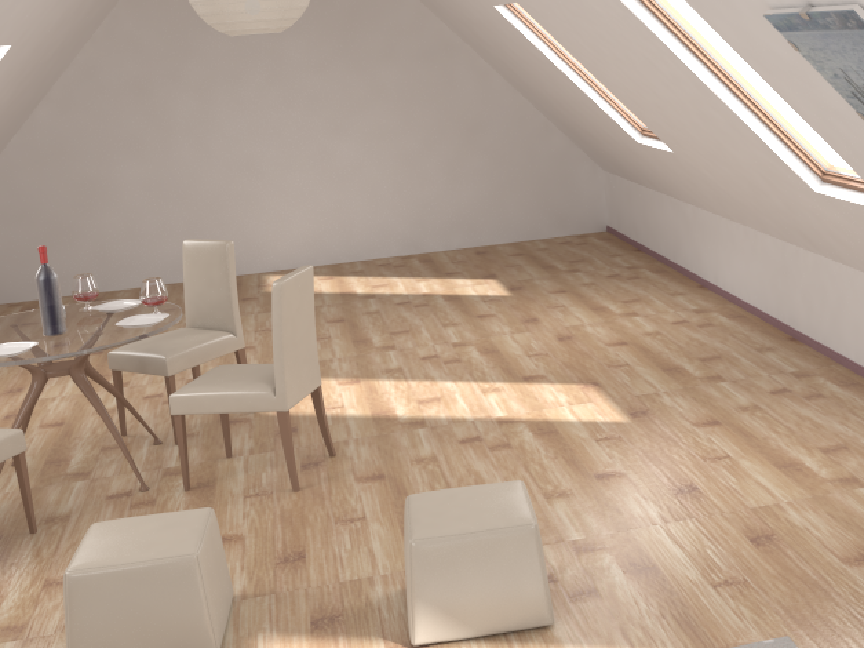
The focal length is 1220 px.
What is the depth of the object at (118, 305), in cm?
638.9
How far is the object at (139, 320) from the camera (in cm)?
599.1
